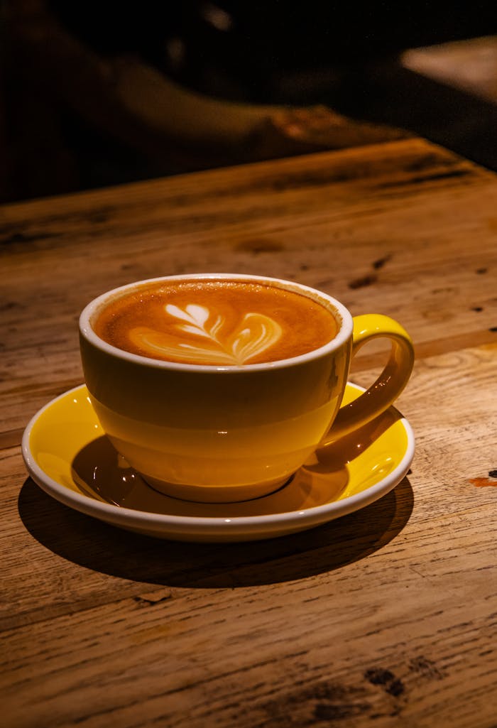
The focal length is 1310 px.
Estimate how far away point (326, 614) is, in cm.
44.1
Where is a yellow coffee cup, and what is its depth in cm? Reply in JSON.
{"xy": [233, 402], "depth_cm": 46.0}
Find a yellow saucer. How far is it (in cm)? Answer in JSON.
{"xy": [150, 512], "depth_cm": 48.7}
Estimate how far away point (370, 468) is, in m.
0.509
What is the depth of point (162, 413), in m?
0.465
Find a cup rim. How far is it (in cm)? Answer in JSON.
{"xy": [233, 368], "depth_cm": 45.6}
